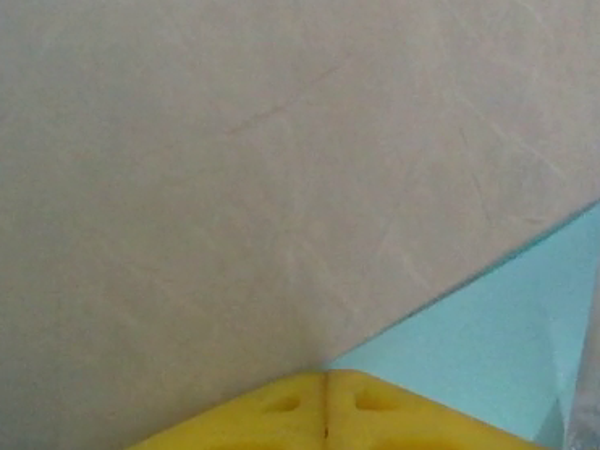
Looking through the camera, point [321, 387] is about 3.4 inches away.
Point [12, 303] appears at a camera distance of 2.4 inches.
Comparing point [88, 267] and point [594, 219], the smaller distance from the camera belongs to point [88, 267].
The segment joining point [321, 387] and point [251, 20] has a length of 1.9 inches.
